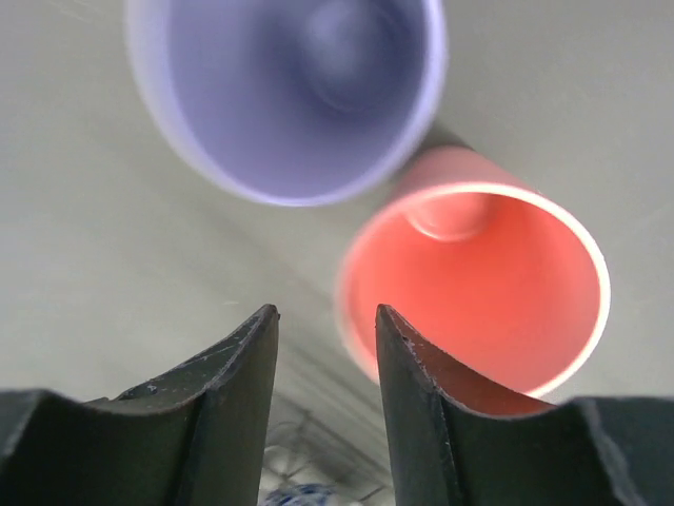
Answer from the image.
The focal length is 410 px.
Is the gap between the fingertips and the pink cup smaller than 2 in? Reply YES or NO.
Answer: NO.
